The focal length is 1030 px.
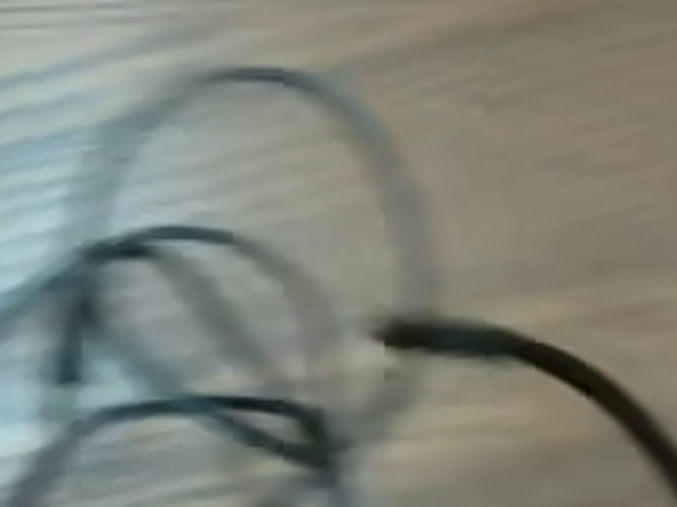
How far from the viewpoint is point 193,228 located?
0.349 meters

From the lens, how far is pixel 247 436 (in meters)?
0.345

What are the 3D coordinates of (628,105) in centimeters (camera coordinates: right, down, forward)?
(12.0, -6.1, 43.6)

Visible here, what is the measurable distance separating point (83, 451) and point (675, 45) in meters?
0.302

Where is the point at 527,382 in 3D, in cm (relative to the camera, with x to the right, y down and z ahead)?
(7.2, 5.0, 39.4)

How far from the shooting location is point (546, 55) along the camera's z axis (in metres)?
0.423

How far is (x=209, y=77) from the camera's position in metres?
0.360

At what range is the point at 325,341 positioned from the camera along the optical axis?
1.189 ft

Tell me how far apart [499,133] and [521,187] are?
0.074 ft

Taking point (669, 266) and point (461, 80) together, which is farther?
point (669, 266)

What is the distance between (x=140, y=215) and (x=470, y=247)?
5.04 inches

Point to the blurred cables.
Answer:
(193, 417)

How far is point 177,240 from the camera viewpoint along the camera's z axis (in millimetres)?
346

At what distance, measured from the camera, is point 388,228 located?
0.380m

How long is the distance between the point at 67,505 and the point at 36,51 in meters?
0.148

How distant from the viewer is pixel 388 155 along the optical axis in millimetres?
385

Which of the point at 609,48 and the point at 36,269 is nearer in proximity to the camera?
the point at 36,269
